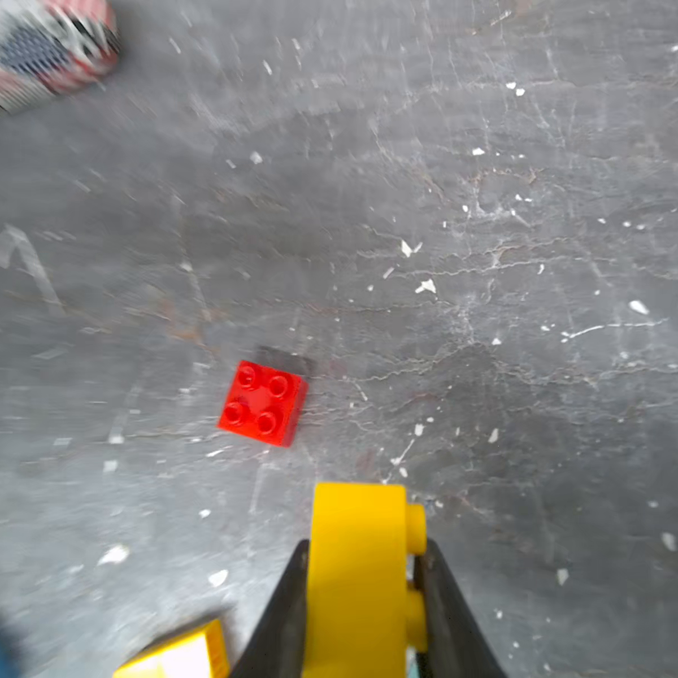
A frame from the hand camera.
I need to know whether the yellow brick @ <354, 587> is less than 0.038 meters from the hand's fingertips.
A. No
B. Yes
B
